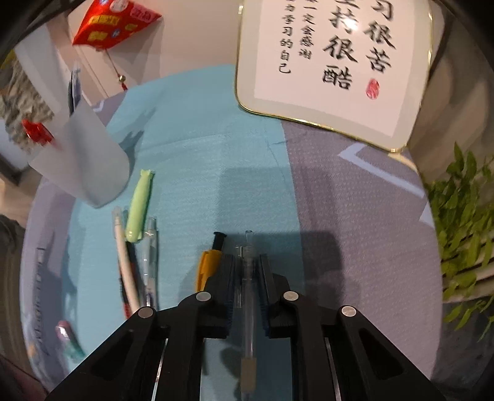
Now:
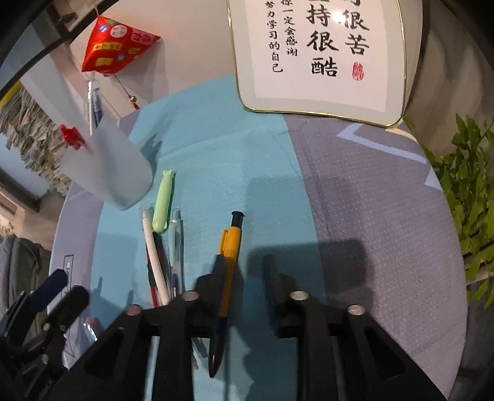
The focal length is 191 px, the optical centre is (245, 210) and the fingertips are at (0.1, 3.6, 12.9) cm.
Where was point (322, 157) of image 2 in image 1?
[319, 177]
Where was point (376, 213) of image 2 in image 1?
[367, 248]
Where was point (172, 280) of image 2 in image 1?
[146, 298]
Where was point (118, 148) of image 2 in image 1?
[92, 143]
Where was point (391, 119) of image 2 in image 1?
[397, 144]
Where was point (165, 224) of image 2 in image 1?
[140, 234]
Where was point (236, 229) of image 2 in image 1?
[217, 252]
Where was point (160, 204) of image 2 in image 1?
[134, 210]
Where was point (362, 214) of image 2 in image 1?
[354, 248]
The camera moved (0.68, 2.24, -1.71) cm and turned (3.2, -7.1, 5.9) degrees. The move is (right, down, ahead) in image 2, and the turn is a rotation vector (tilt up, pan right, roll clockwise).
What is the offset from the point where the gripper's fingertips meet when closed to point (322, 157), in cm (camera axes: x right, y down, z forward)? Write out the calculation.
Match in image 1: (319, 177)
Lens distortion: too large to triangulate
Depth by eye ≈ 15.8 cm
Right of the camera ≈ 6.9 cm
Down from the camera ≈ -4.9 cm
Offset = (right, down, depth) − fingertips = (6.9, -4.9, 15.8) − (0.1, 3.6, 12.9) = (6.8, -8.5, 2.9) cm
Between the fingers? no
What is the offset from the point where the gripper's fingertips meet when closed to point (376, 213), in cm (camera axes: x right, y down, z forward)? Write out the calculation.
Match in image 1: (367, 248)
Lens distortion: too large to triangulate
Depth by eye ≈ 12.5 cm
Right of the camera ≈ 10.4 cm
Down from the camera ≈ 0.3 cm
Offset = (right, down, depth) − fingertips = (10.4, 0.3, 12.5) − (0.1, 3.6, 12.9) = (10.3, -3.3, -0.4) cm
Between the fingers? no
